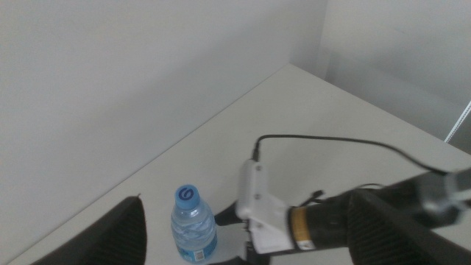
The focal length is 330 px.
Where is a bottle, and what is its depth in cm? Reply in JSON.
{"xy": [193, 224], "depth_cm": 44.6}
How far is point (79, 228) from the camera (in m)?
0.60
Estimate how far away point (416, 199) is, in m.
0.34
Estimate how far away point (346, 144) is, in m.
0.70
